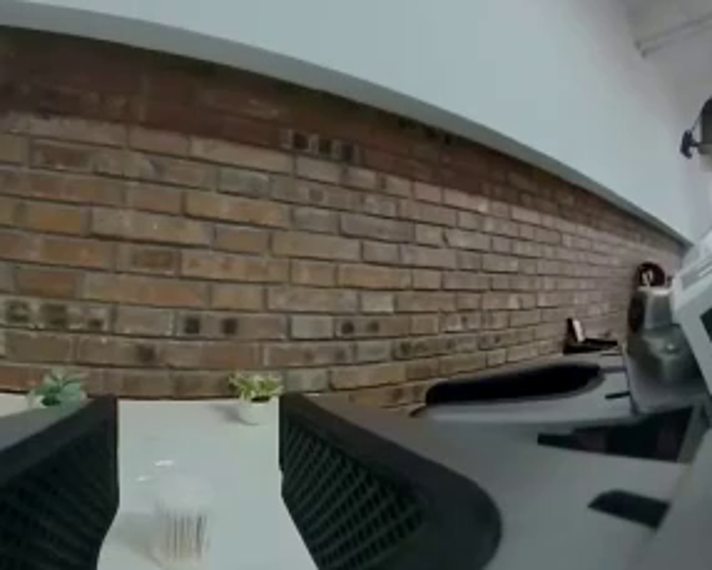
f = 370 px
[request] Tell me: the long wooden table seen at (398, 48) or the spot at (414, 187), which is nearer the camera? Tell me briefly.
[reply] This image doesn't seem to have a long wooden table in it.
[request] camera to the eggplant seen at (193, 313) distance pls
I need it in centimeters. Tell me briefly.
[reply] I don't see an eggplant.
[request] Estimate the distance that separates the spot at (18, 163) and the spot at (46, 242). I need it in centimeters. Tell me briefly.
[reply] I'd say 15.6 cm.
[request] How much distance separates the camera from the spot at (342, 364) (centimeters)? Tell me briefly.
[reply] Its depth is about 89.3 cm.
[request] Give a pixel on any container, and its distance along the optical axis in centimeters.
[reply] (180, 528), 27.4 cm
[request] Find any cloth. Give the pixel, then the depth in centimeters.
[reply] The camera can't see the cloth from here.
